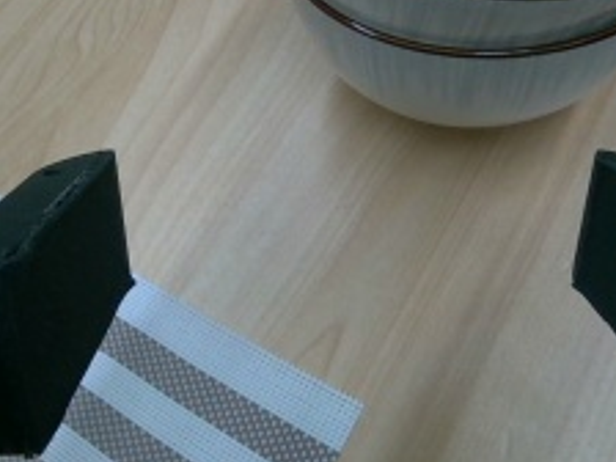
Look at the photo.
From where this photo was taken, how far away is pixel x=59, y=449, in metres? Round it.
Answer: Pixel x=59, y=449 sits about 0.18 m away.
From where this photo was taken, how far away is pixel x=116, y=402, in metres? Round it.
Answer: Pixel x=116, y=402 sits about 0.18 m away.
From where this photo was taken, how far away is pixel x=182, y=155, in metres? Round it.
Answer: Pixel x=182, y=155 sits about 0.22 m away.
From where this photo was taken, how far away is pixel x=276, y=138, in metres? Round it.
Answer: Pixel x=276, y=138 sits about 0.22 m away.
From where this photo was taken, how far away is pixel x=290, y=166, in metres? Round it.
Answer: Pixel x=290, y=166 sits about 0.21 m away.
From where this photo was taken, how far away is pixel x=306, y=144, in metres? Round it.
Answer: Pixel x=306, y=144 sits about 0.21 m away.
